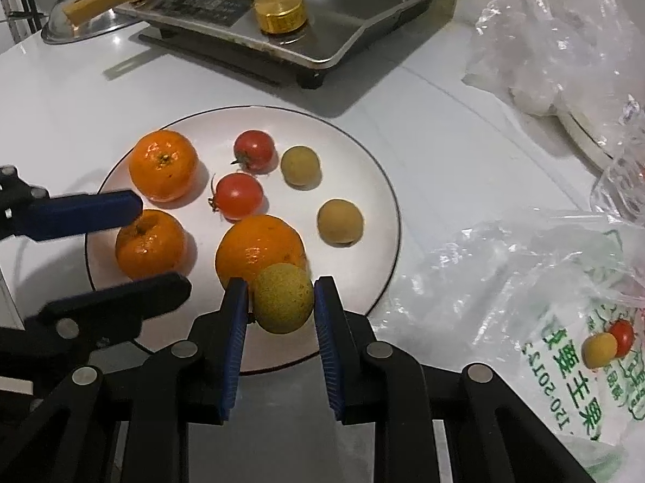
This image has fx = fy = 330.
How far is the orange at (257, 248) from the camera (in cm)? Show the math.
True size ≈ 4.0 cm
Edge pixels: (215, 261), (300, 236)
Size in pixels = sqrt((300 - 215)^2 + (261 - 236)^2) = 89 px
Depth = focal length * true size / size in pixels = 330 * 4.0 / 89 = 14.8 cm
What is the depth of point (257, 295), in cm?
11.4
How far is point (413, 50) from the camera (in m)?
0.369
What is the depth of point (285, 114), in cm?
22.9
